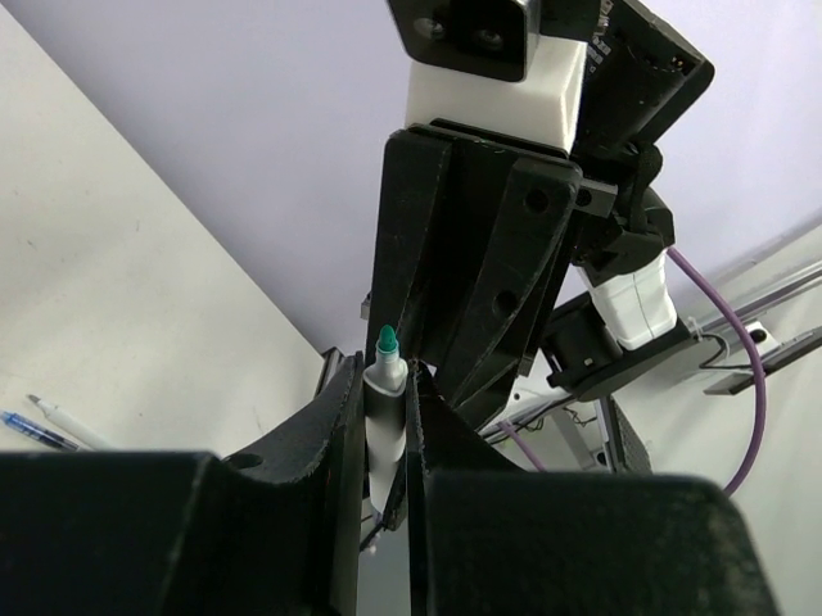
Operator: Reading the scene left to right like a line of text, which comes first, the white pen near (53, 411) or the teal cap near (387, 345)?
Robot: the white pen
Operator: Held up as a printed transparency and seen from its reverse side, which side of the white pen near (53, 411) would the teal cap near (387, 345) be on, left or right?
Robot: left
